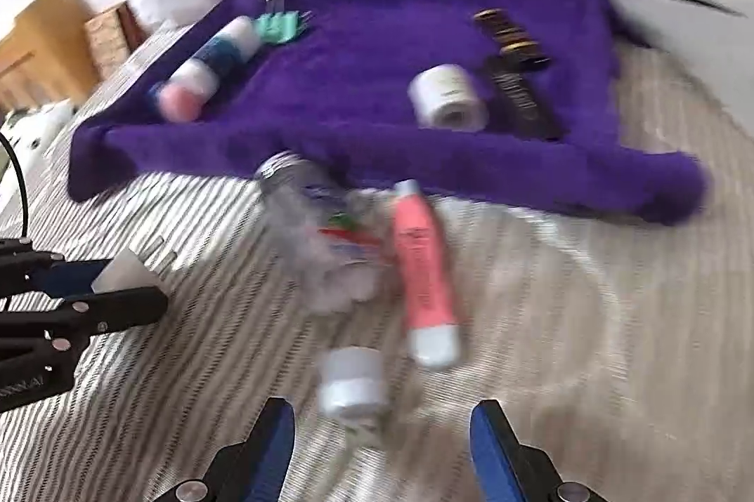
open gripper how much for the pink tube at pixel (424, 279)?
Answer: Close to 0.020 m.
